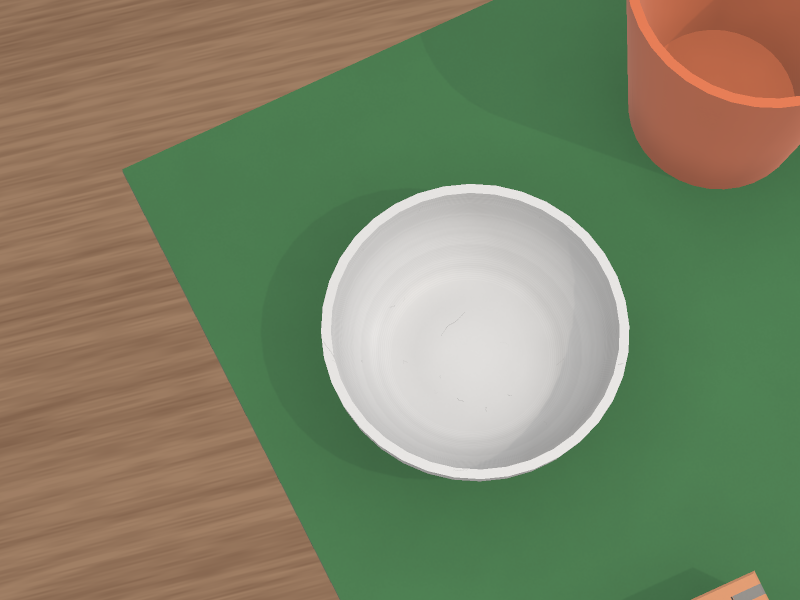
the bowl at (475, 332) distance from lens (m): 0.857
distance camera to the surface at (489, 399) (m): 0.850
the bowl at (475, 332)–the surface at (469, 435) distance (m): 0.034
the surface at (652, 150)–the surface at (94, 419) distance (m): 0.827
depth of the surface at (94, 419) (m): 1.643
